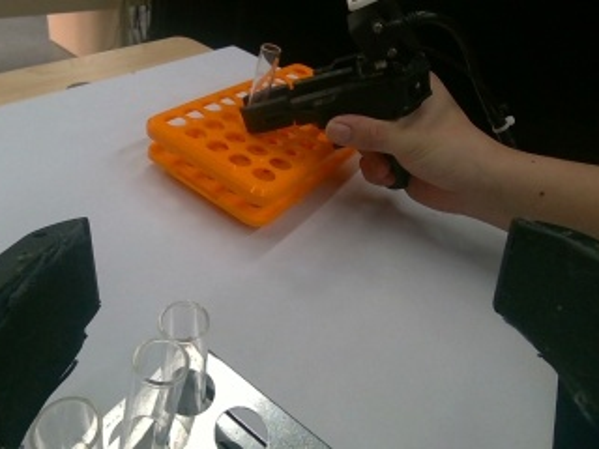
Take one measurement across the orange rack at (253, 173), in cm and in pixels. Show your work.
True size ≈ 12.7 cm
Edge pixels: (180, 107), (305, 192)
Apparent size = √((305 - 180)² + (192 - 107)²) = 151 px
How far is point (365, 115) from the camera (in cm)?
28.8
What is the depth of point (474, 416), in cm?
24.1
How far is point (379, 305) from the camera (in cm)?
29.2
